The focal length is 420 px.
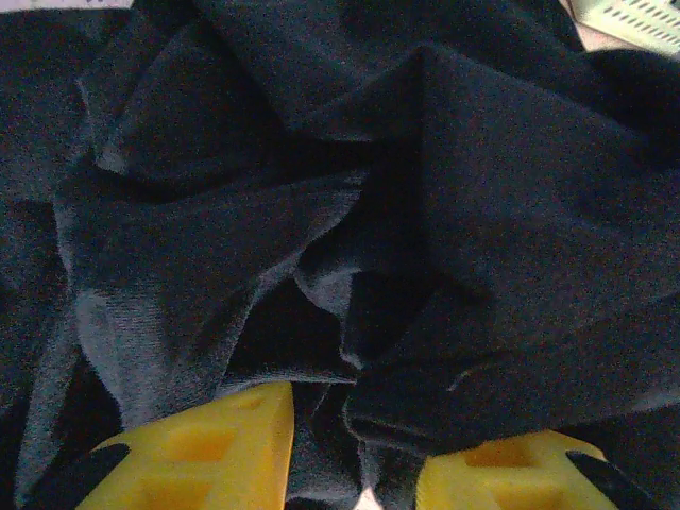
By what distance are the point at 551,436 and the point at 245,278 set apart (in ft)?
0.206

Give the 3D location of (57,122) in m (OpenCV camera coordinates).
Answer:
(-0.087, -0.041, 0.126)

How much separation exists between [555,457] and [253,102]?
0.395 feet

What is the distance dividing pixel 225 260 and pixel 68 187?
65 mm

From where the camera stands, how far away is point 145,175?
119mm

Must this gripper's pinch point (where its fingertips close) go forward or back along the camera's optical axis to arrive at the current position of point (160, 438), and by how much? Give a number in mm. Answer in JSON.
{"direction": "back", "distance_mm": 27}

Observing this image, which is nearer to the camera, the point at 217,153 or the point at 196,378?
the point at 196,378

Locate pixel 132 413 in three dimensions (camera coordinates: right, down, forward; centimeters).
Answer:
(-4.3, 3.3, 8.6)

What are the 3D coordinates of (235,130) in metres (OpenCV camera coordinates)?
(-0.032, -0.038, 0.128)

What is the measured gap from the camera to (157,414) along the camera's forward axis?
3.38 inches

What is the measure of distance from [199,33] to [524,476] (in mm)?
146

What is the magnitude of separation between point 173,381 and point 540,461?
0.068m

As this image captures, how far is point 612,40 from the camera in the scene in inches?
16.52

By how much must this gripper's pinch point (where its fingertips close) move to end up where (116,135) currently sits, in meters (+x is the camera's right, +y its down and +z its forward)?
(-0.066, -0.069, 0.025)

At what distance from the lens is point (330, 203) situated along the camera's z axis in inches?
3.42

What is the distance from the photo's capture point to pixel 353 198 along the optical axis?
8.7 centimetres

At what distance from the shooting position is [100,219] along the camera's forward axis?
0.109m

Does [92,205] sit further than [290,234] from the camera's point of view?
Yes

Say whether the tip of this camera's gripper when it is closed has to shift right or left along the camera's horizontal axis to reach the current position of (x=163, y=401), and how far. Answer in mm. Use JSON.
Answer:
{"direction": "left", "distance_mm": 38}

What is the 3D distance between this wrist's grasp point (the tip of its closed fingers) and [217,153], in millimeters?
81

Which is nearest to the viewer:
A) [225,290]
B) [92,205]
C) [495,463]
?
[495,463]

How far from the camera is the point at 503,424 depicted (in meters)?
0.060

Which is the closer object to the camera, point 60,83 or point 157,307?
point 157,307

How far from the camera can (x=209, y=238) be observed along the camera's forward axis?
88mm

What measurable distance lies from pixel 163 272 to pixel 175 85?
7.1 centimetres

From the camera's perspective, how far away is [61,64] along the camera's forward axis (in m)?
0.128

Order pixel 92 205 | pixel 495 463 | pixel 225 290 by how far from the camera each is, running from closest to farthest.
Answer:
pixel 495 463, pixel 225 290, pixel 92 205
